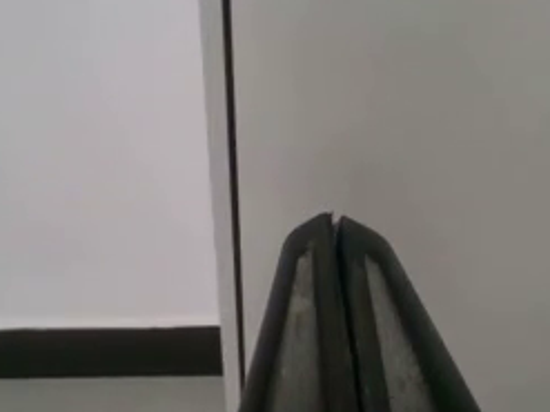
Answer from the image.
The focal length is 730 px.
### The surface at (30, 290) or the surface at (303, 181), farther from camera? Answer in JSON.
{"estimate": "surface at (30, 290)"}

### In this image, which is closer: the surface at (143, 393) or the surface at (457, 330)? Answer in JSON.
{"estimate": "surface at (457, 330)"}

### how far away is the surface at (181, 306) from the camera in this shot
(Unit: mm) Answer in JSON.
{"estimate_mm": 722}

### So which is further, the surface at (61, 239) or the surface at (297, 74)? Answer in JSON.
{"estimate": "surface at (61, 239)"}

